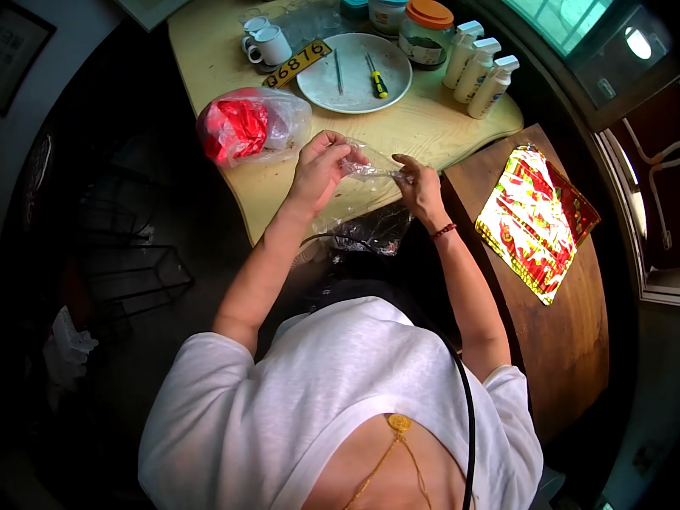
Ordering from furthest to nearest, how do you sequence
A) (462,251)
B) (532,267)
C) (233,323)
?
(532,267)
(462,251)
(233,323)

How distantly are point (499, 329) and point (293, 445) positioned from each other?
12.72 inches

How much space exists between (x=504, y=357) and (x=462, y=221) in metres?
0.299

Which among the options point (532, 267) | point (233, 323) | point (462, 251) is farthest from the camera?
point (532, 267)

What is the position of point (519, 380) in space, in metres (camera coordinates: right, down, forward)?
(0.225, 0.154, 0.240)

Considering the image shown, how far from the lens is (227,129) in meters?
0.392

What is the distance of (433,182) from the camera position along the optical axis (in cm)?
37.6

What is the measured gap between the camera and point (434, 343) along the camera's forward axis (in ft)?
0.862

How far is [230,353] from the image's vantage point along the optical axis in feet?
0.823

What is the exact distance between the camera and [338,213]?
581mm

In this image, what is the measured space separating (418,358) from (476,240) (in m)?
0.346

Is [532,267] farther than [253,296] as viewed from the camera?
Yes

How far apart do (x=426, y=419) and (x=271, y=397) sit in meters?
0.138

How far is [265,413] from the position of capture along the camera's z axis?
0.551 feet

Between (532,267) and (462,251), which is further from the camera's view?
(532,267)

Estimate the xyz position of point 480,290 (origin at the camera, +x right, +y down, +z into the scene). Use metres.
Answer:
(0.209, 0.053, 0.347)

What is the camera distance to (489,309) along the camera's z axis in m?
0.337

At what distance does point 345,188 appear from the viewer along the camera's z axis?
0.609 meters

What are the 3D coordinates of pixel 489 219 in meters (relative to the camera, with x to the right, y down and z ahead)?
(0.309, -0.071, 0.475)

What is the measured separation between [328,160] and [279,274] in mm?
168

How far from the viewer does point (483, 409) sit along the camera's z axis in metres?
0.194

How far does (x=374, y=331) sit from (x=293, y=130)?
50.5 centimetres
